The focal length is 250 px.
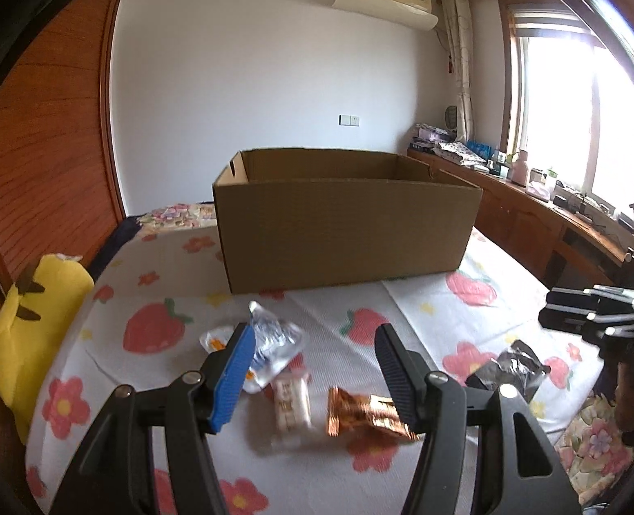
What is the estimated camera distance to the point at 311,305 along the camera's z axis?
0.833 feet

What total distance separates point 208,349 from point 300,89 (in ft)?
6.397

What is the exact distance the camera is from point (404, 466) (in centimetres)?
11.4

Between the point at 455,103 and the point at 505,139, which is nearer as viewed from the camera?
the point at 505,139

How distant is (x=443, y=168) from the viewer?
164.1 centimetres

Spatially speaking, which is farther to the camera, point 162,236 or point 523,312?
point 162,236

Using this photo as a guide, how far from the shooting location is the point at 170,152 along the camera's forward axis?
1.580 m

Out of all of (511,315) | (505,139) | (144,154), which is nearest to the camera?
(511,315)

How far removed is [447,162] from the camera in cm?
158.5

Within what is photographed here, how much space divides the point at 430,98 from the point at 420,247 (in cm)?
229.2

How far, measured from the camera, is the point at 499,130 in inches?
53.17

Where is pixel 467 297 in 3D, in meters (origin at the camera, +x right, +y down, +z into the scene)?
(0.186, 0.049, 0.267)

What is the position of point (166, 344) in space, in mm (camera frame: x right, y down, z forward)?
(-140, 79, 193)

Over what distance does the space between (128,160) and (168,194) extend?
484 mm

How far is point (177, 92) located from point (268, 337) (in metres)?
1.999

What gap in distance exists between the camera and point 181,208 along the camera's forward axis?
3.574 ft

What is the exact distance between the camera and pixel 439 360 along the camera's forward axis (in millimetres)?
192

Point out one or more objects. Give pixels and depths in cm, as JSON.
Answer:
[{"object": "copper foil packet", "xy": [363, 413], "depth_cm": 13.5}, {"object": "strawberry-print bed cover", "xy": [155, 295], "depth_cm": 25.0}, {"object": "open brown cardboard box", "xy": [347, 233], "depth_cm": 24.6}]
